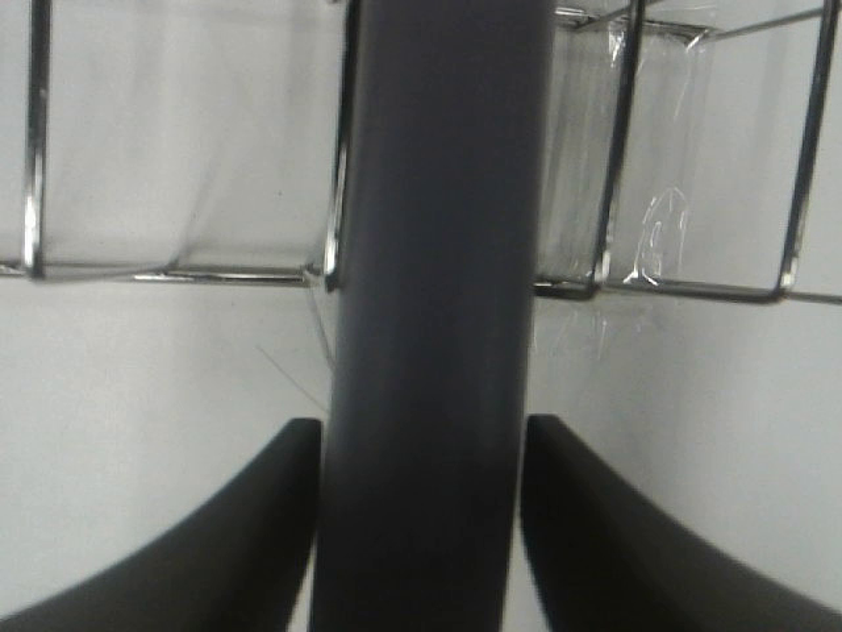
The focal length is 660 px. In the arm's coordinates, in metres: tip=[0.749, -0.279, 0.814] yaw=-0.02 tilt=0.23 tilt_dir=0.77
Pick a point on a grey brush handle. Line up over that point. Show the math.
Grey brush handle: at (433, 265)
Going straight down, the gripper lands at: (373, 345)
Offset right in the picture ≈ -0.004 m
Offset up in the picture ≈ 0.041 m
Picture right, in the arm's axes = (cos(yaw), sin(yaw)) = (cos(-0.02), sin(-0.02)) = (1.000, -0.020)
Picture up, in the arm's axes = (-sin(yaw), cos(yaw)) = (0.020, 1.000)
Move = offset right × picture right + offset up × picture up = -0.004 × (1.000, -0.020) + 0.041 × (0.020, 1.000) = (-0.003, 0.041) m
Target = tip + move = (0.749, -0.279) + (-0.003, 0.041) = (0.746, -0.238) m
Length of the move = √((-0.003)² + 0.041²) = 0.041 m
Lined up before the move (within 0.02 m)? 0.041 ≥ 0.02, so no
